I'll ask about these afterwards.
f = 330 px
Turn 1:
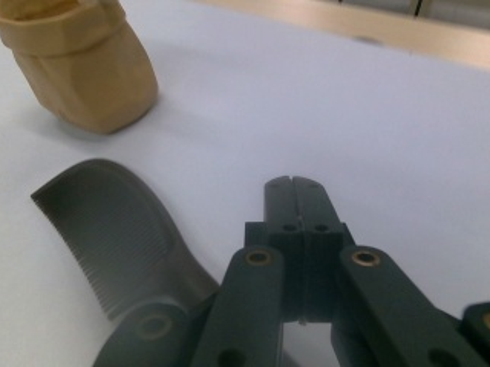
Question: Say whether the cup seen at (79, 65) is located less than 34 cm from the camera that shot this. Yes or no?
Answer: Yes.

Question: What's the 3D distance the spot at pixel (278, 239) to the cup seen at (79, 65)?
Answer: 17.8 cm.

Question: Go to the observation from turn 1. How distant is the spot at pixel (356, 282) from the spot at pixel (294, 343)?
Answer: 9.3 cm.

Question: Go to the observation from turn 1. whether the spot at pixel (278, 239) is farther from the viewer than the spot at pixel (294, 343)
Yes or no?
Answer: No.

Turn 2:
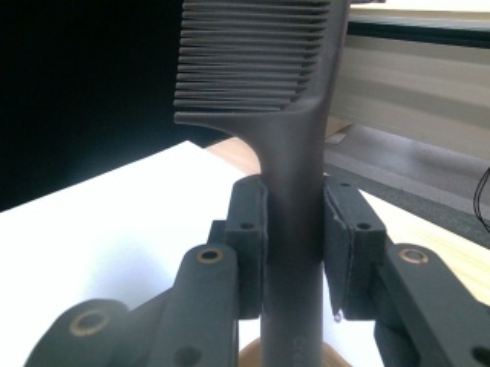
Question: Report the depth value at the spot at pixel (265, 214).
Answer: 8.1 cm.

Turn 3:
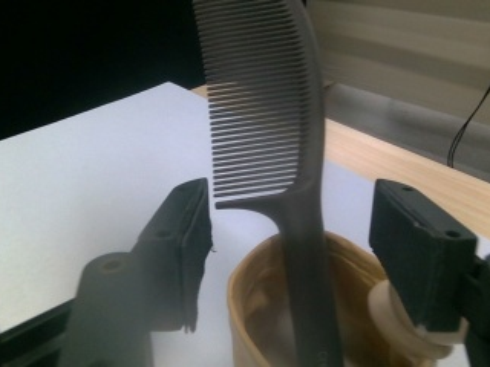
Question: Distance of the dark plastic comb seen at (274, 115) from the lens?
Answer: 13.0 cm.

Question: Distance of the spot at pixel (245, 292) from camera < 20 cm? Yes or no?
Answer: Yes.

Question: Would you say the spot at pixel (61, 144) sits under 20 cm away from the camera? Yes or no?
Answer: No.

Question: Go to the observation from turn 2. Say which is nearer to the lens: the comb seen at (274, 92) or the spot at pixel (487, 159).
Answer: The comb seen at (274, 92).

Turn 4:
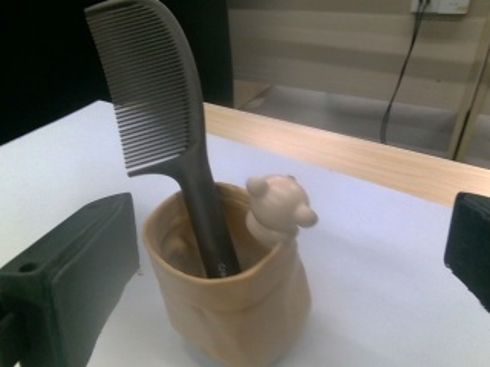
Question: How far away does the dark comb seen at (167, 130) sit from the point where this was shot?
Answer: 18.7 cm.

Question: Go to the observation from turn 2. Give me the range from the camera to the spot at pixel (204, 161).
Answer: 47.3 cm.

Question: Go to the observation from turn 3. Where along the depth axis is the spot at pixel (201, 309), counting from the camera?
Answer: 20.5 cm.

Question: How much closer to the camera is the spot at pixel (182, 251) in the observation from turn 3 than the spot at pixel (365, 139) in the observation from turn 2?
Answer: 188.8 cm.

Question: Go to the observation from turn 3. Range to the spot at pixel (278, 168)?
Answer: 12.6 cm.

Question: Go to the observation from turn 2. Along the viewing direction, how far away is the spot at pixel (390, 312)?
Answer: 6.6 cm.

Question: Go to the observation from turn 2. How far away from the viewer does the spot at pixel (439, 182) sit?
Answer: 151.4 cm.

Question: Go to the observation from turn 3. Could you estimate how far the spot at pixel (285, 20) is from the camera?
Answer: 13.0 cm.

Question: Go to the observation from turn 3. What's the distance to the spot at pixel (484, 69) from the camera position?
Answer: 109.0 cm.

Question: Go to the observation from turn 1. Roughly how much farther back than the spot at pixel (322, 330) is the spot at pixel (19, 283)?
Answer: 2.9 cm.

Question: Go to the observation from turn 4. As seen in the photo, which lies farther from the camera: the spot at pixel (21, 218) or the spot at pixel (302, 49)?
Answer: The spot at pixel (302, 49).

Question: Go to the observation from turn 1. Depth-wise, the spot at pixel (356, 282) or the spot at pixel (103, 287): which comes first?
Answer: The spot at pixel (356, 282).

